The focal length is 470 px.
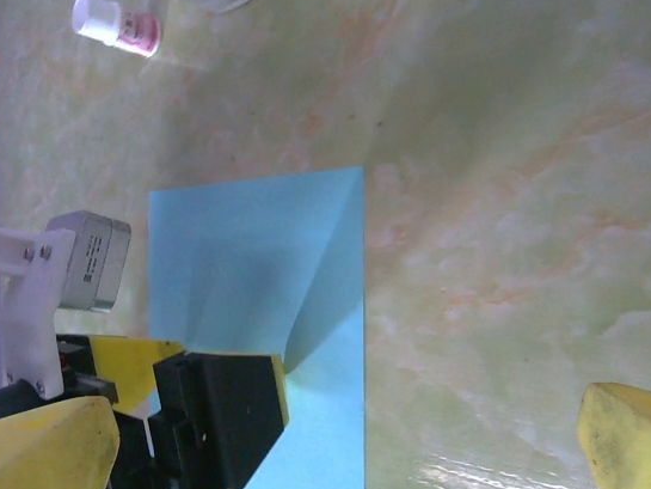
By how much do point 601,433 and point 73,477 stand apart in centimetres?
9.7

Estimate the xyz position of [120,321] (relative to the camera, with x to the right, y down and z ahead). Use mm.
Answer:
(-166, 62, 380)

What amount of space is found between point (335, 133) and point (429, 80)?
0.054 metres

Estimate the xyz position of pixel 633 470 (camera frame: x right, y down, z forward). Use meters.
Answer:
(0.052, 0.038, 0.078)

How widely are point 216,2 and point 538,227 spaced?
0.219m

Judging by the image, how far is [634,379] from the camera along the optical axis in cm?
14.9

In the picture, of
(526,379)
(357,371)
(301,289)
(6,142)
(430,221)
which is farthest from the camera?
(6,142)

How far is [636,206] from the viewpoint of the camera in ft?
0.481

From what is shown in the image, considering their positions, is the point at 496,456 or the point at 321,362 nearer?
the point at 496,456

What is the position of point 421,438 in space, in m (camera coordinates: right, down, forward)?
(0.041, 0.083, 0.201)

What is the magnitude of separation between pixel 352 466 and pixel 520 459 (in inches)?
3.30

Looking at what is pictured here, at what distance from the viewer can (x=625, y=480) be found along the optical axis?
80mm

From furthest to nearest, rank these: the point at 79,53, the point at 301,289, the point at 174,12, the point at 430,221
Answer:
1. the point at 79,53
2. the point at 174,12
3. the point at 301,289
4. the point at 430,221

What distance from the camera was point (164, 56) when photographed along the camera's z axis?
13.00 inches

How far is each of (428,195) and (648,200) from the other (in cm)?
7.9

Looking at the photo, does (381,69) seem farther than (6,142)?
No

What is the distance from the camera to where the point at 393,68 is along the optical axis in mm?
205

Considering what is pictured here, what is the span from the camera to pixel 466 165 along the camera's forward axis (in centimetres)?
18.4

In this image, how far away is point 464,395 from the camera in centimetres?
18.7

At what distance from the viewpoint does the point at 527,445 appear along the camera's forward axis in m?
0.172

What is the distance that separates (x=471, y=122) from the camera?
0.183 meters

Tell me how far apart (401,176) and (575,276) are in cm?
8.1

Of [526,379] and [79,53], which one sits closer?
[526,379]
